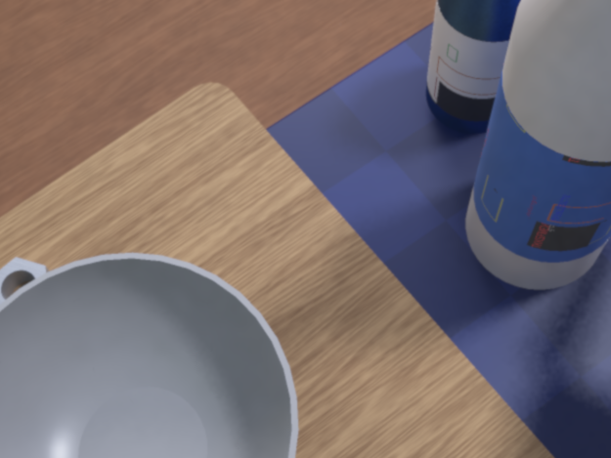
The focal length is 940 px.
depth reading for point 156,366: 50.5 cm
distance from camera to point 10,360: 47.6 cm
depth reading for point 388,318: 51.6 cm
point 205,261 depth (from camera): 53.6 cm
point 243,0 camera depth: 161.0 cm
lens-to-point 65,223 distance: 55.0 cm
